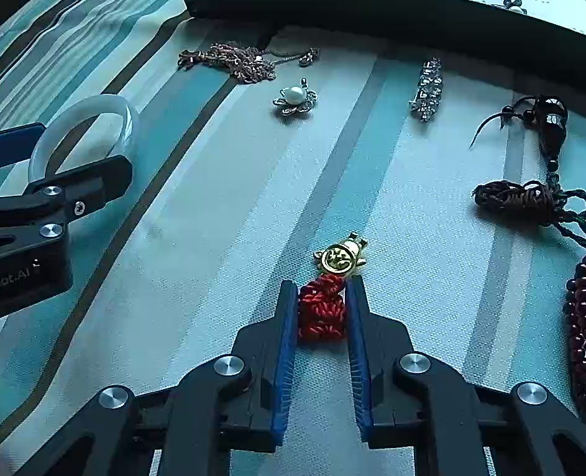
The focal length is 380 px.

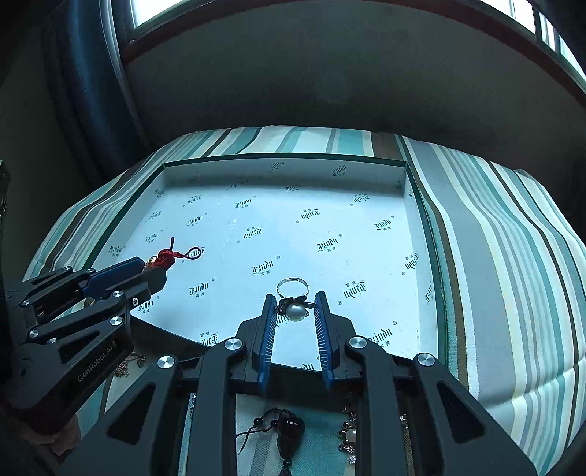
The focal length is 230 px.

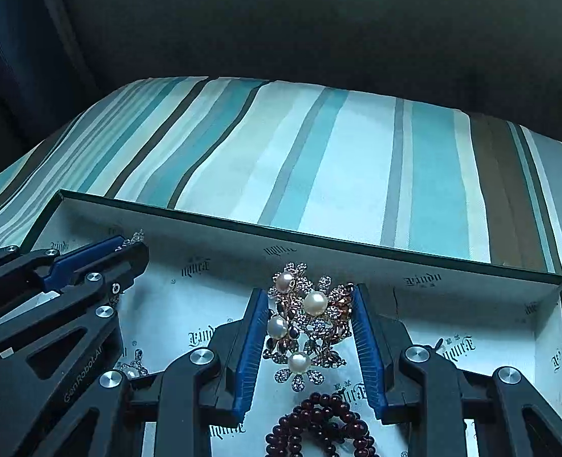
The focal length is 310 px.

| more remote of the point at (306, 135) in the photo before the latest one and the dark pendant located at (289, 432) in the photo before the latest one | The point at (306, 135) in the photo before the latest one |
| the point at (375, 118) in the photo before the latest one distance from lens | 55.2 centimetres |
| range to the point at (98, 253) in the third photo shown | 14.3 centimetres |
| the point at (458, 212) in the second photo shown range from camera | 21.8 centimetres |
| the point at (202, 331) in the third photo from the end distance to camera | 13.5 centimetres |
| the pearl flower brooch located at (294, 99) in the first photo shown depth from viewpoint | 17.4 centimetres |
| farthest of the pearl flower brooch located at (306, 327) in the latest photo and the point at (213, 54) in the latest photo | The point at (213, 54) in the latest photo |
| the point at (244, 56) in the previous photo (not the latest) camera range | 46.4 centimetres |
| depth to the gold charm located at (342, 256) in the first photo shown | 13.6 centimetres |
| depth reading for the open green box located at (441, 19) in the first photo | 16.5 centimetres |
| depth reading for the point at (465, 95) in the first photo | 16.6 centimetres |
